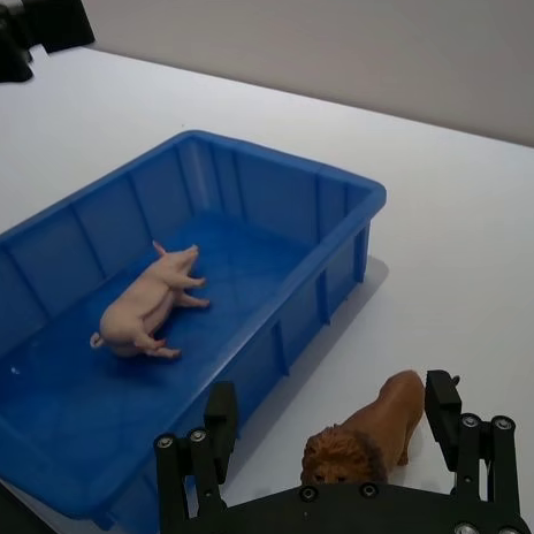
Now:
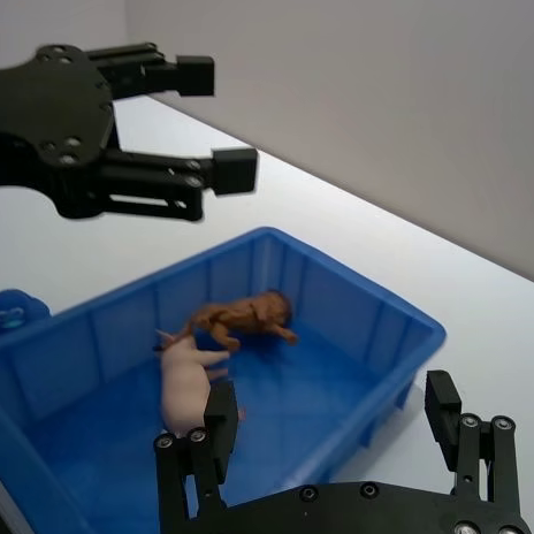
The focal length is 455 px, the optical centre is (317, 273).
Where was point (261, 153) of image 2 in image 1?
[195, 74]
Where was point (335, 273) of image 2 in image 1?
[264, 158]
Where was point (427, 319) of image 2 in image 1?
[363, 180]
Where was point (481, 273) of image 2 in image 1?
[440, 141]
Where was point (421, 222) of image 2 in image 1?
[372, 105]
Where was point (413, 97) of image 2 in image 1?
out of view
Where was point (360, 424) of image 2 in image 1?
[295, 290]
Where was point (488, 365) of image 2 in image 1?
[452, 225]
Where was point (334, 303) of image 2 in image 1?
[273, 192]
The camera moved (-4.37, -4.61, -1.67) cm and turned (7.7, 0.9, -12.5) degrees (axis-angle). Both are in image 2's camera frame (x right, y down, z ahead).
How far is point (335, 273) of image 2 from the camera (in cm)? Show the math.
Same point in image 1: (264, 158)
Lens distortion: small
With the camera's turn undone = (264, 158) rotated by (-7.7, -0.9, 12.5) degrees = (277, 211)
Shift in y = 211 - 273 = -62 px
Pixels from centre = 211 - 273 = -62 px
Depth = (focal length * move down - pixels from centre * move ahead) / shift = (455 * (-4.61) - (-62) * (-1.67)) / (-62) = (-2097.55 - 103.54) / (-62) = -2201.09 / (-62) = 35.5 cm
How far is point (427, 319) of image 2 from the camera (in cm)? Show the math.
Same point in image 1: (363, 180)
Lens distortion: small
With the camera's turn undone = (363, 180) rotated by (-7.7, -0.9, 12.5) degrees = (367, 253)
Shift in y = 253 - 319 = -66 px
Pixels from centre = 253 - 273 = -20 px
Depth = (focal length * move down - pixels from centre * move ahead) / shift = (455 * (-4.61) - (-20) * (-1.67)) / (-66) = (-2097.55 - 33.4) / (-66) = -2130.95 / (-66) = 32.3 cm
